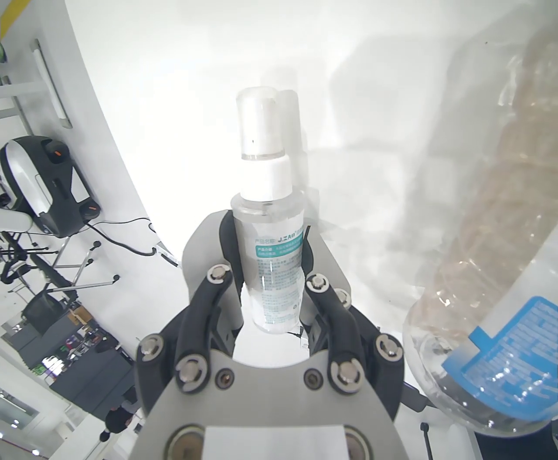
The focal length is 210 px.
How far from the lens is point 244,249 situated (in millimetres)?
115

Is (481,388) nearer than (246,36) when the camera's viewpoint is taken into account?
Yes

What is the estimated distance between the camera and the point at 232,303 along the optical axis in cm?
9.3

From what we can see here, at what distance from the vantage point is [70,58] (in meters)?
0.901

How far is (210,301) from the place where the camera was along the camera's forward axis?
0.081 meters

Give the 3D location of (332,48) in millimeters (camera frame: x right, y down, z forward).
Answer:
(26, -77, 82)

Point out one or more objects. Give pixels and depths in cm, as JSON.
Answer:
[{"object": "small spray bottle", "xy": [266, 182], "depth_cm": 9.8}]

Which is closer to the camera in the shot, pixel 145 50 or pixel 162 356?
pixel 162 356

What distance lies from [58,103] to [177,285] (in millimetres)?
1388

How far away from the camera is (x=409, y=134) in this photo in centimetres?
8.7

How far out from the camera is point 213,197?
0.155m

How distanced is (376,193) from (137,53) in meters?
0.161

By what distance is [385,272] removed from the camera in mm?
127

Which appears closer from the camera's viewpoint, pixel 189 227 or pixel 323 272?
pixel 323 272

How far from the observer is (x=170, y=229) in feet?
0.651

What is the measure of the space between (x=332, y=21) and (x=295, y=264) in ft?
0.365

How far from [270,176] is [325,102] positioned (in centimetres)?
4.3

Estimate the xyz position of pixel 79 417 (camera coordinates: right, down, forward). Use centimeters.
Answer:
(-331.6, 320.6, 316.9)
